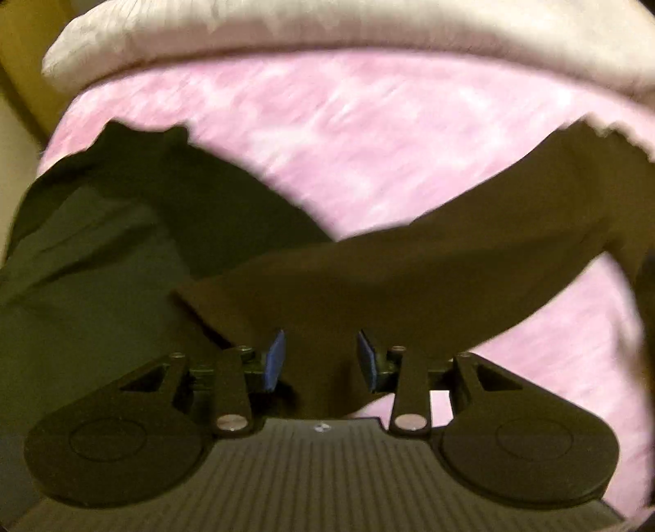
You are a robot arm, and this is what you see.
Going straight from the surface at (233,402) to the surface at (231,21) covers 42.5 cm.
Measured from the camera, the surface at (270,59) is 33.5 cm away.
From the camera's viewpoint, the closer of the surface at (125,226) and the surface at (301,189) is the surface at (125,226).
From where the picture was taken, the surface at (379,313) is about 18.9 cm away.
